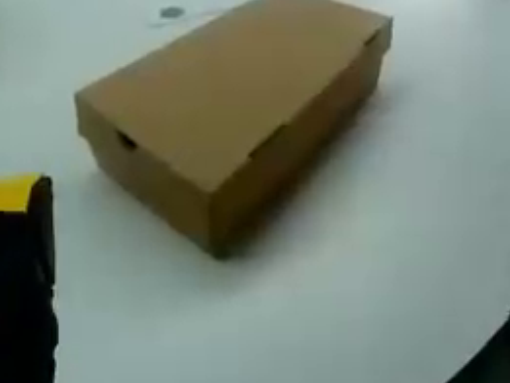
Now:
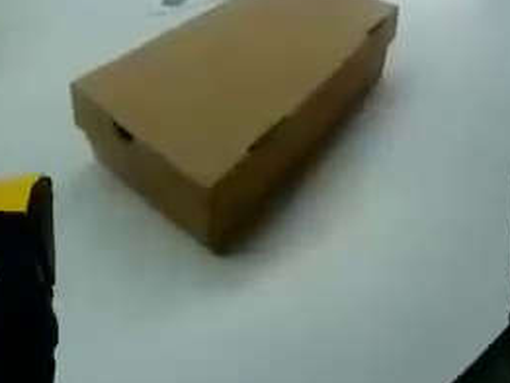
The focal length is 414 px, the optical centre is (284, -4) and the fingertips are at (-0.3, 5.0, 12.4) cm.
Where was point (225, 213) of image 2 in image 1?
[225, 219]
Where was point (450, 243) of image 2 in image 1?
[446, 247]
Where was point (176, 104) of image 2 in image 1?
[178, 113]
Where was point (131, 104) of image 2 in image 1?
[134, 113]
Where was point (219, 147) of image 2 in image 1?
[219, 154]
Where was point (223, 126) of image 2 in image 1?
[223, 133]
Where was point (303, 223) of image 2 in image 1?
[300, 230]
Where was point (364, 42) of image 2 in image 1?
[360, 53]
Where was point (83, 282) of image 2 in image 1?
[83, 283]
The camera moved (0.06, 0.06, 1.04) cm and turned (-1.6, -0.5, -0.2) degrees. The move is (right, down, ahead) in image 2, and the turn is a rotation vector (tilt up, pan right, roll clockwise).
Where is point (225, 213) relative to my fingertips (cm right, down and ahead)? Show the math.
Match in image 1: (225, 219)
Lens distortion: too large to triangulate
Estimated depth ≈ 24.9 cm
Right of the camera ≈ -4.0 cm
Down from the camera ≈ 14.6 cm
From the fingertips = (right, down, depth) − fingertips = (-4.0, 14.6, 24.9) − (-0.3, 5.0, 12.4) = (-3.7, 9.6, 12.5) cm
Between the fingers? no
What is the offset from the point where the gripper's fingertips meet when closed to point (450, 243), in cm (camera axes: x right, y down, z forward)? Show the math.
Match in image 1: (446, 247)
Lens distortion: too large to triangulate
Estimated depth ≈ 26.5 cm
Right of the camera ≈ 13.1 cm
Down from the camera ≈ 19.4 cm
From the fingertips = (right, down, depth) − fingertips = (13.1, 19.4, 26.5) − (-0.3, 5.0, 12.4) = (13.4, 14.4, 14.1) cm
Between the fingers? no
